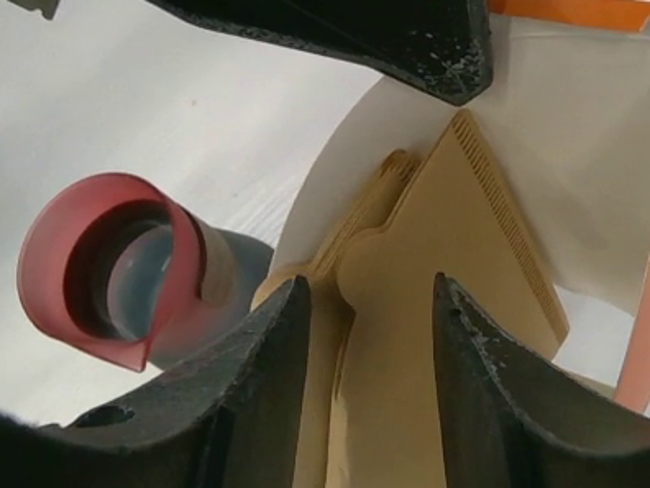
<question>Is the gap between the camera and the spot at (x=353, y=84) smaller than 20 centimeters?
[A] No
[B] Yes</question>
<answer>[A]</answer>
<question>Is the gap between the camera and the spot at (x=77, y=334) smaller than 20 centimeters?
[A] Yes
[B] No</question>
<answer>[B]</answer>
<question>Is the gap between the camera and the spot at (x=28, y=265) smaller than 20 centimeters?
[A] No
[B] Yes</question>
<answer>[A]</answer>
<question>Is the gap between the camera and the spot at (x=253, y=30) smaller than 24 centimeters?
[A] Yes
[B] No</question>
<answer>[A]</answer>
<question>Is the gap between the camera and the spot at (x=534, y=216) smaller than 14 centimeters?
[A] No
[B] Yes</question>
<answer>[A]</answer>
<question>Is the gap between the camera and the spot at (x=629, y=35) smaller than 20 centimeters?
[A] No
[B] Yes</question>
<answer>[B]</answer>
